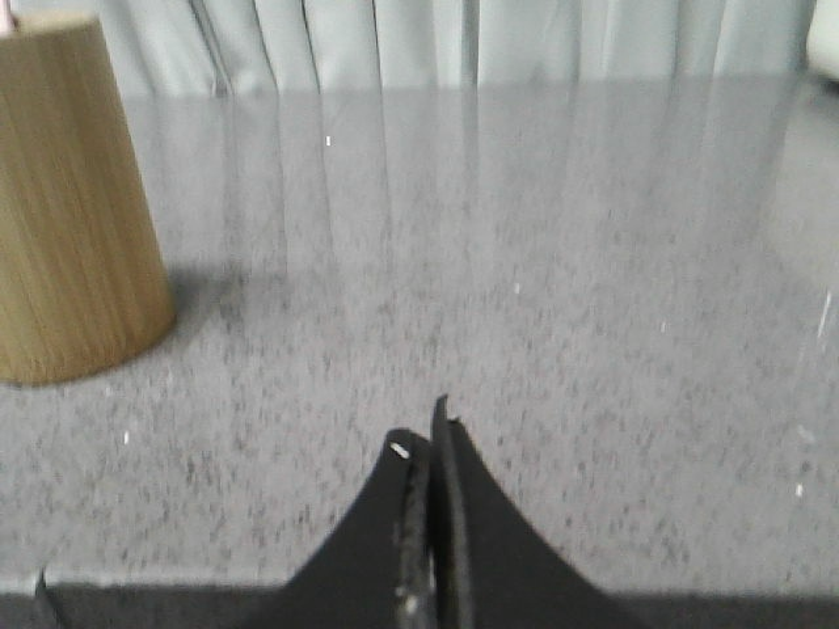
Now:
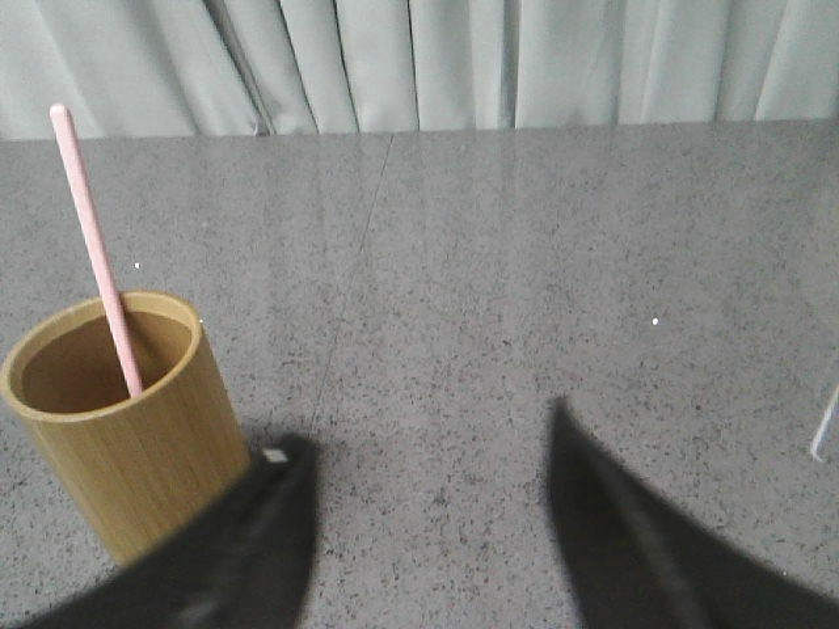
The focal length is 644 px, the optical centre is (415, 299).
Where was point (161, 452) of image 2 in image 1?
[35, 138]
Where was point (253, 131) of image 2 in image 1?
[211, 89]
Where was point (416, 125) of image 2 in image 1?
[377, 80]
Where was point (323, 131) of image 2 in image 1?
[282, 88]
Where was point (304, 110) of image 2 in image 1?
[264, 66]
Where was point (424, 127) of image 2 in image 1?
[385, 83]
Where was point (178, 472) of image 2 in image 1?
[58, 180]
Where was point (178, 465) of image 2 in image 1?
[58, 170]
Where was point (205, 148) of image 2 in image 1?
[160, 107]
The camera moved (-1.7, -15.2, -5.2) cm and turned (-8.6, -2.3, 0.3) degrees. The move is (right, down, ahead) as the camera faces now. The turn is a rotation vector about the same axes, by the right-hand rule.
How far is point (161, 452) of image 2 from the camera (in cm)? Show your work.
In image 1: (35, 138)
Lens distortion: small
Without the rotation = (35, 138) rotated by (8.6, 2.3, -0.3) degrees = (50, 38)
Parallax in y = 38 − 452 = -414 px
Pixels from centre = 38 − 299 = -261 px
Depth = (focal length × move down − pixels from centre × move ahead) / parallax = (644 × (-15.2) − (-261) × (-5.2)) / (-414) = (-9788.8 − 1357.2) / (-414) = -11146 / (-414) = 26.9 cm
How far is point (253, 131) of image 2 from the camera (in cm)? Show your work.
In image 1: (211, 89)
Lens distortion: small
Without the rotation = (211, 89) rotated by (8.6, 2.3, -0.3) degrees = (226, -20)
Parallax in y = -20 − 131 = -151 px
Pixels from centre = -20 − 299 = -319 px
Depth = (focal length × move down − pixels from centre × move ahead) / parallax = (644 × (-15.2) − (-319) × (-5.2)) / (-151) = (-9788.8 − 1658.8) / (-151) = -11447.6 / (-151) = 75.8 cm
